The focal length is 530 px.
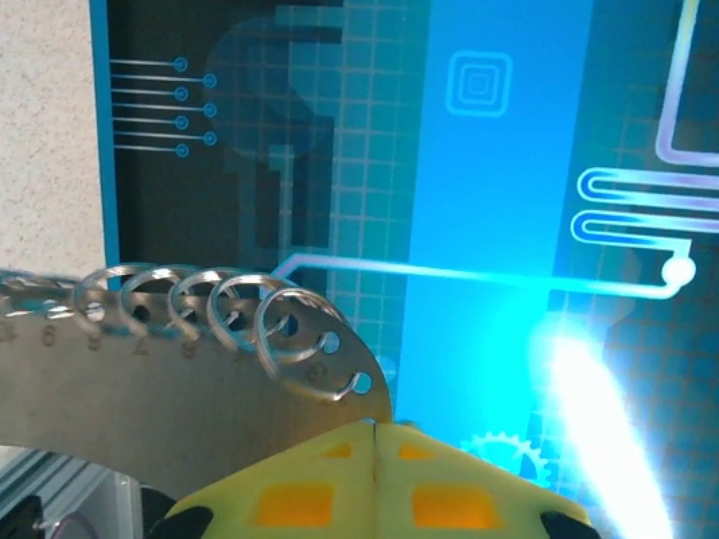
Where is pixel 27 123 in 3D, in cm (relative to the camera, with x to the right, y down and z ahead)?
(-34.5, -15.2, 54.1)

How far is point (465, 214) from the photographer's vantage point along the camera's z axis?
26.81 inches

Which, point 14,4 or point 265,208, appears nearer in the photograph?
point 14,4

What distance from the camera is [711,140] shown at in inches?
24.25

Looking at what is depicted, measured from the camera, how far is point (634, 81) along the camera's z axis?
0.610m

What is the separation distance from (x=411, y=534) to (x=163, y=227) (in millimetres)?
741

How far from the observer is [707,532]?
2.483ft

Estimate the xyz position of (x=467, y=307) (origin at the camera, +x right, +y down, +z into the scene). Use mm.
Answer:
(148, 52, 714)

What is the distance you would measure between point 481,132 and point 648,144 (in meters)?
0.202

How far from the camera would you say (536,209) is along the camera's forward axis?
0.666m

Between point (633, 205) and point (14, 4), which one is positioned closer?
point (14, 4)

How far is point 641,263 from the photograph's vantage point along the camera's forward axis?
666mm

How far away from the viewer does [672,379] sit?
702 mm

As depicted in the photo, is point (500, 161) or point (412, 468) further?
point (500, 161)

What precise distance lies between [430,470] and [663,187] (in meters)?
0.686

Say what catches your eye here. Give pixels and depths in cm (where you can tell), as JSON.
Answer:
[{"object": "glowing blue patterned back wall", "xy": [502, 139], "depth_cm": 64.9}, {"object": "keyring", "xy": [85, 299]}]

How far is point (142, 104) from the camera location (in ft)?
2.282

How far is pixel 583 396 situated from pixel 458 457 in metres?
0.731
